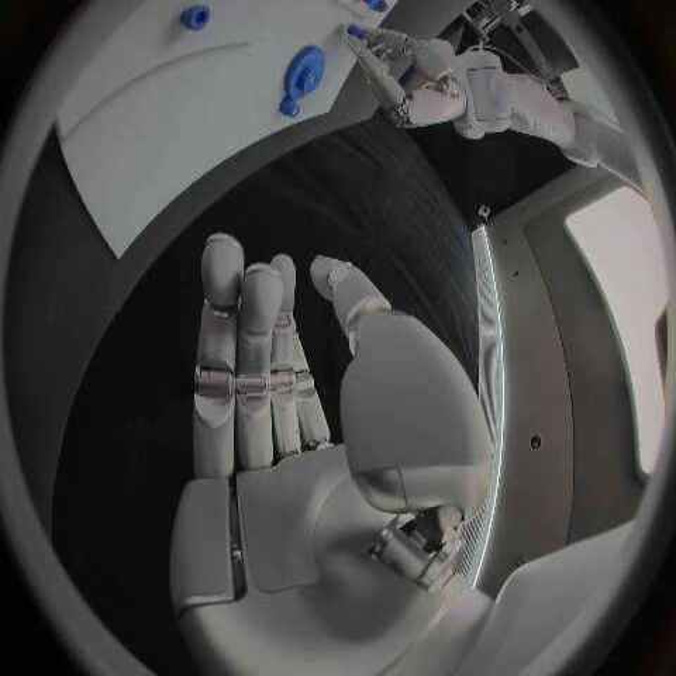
(1) I want to know how far the surface at (x=237, y=144) is from the camera. Answer in cm. No need to be exact. Number only.
Solution: 16
(2) Depth estimate for the surface at (x=352, y=216), please. Answer in cm. No need to be exact. Number only.
Solution: 91
(3) Work out which of the surface at (x=478, y=372) and the surface at (x=328, y=152) is closer to the camera.
Solution: surface at (x=328, y=152)
(4) From where this photo was taken, how far away is the surface at (x=371, y=182) (cm)? No need to be exact. Number only.
Solution: 106
(5) Along the viewing direction, how far away is the surface at (x=389, y=272) (cm)? No need to be exact. Number only.
Solution: 98
(6) At what distance from the camera does the surface at (x=440, y=237) appear (cm)? No need to be exact. Number only.
Solution: 150
